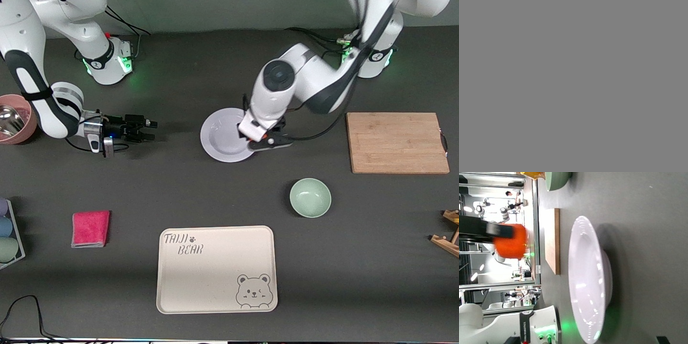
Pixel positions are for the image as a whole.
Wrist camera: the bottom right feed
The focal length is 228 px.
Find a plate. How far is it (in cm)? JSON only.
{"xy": [588, 280], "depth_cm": 44.6}
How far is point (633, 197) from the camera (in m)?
0.28
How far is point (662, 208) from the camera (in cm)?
22.7
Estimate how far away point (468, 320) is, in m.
0.83
